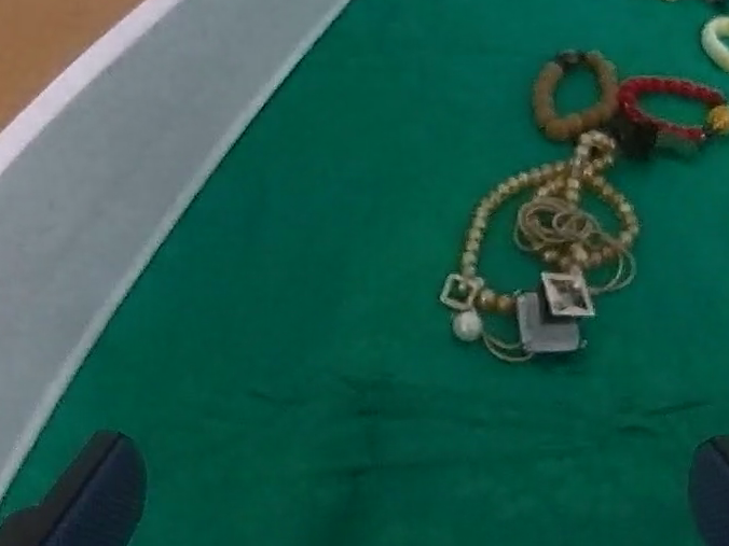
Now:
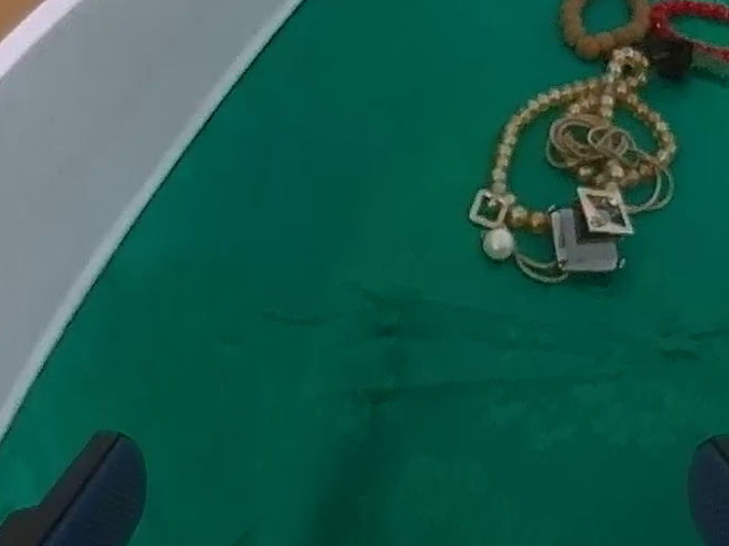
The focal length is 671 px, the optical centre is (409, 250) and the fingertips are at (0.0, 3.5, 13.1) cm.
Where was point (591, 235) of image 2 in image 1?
[554, 317]
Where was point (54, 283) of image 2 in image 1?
[51, 355]
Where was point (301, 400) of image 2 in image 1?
[284, 474]
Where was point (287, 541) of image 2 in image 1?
out of view
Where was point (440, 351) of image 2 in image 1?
[413, 429]
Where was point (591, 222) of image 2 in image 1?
[554, 306]
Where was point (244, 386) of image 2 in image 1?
[230, 458]
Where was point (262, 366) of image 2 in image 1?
[247, 440]
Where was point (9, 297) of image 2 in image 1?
[9, 372]
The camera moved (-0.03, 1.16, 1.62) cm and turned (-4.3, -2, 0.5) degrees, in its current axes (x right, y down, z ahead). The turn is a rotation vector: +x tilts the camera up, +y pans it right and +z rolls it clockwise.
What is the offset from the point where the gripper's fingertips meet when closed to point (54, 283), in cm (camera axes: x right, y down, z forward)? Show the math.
Match in image 1: (51, 355)
Lens distortion: too large to triangulate
Depth by eye ≈ 20.5 cm
Right of the camera ≈ -12.1 cm
Down from the camera ≈ 1.1 cm
From the fingertips = (right, down, depth) - fingertips = (-12.1, 1.1, 20.5) - (0.0, 3.5, 13.1) = (-12.1, -2.4, 7.4) cm
Would the fingertips close on that exact spot? no
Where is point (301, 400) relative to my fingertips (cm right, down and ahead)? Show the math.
Match in image 1: (284, 474)
Lens distortion: too large to triangulate
Depth by eye ≈ 18.5 cm
Right of the camera = (x - centre x) · depth / focal length = (301 - 409) · 18.5 / 671 = -3.0 cm
Down from the camera = (y - centre y) · depth / focal length = (400 - 250) · 18.5 / 671 = 4.1 cm
From the fingertips = (right, down, depth) - fingertips = (-3.0, 4.1, 18.5) - (0.0, 3.5, 13.1) = (-3.0, 0.6, 5.4) cm
Would the fingertips close on that exact spot? no
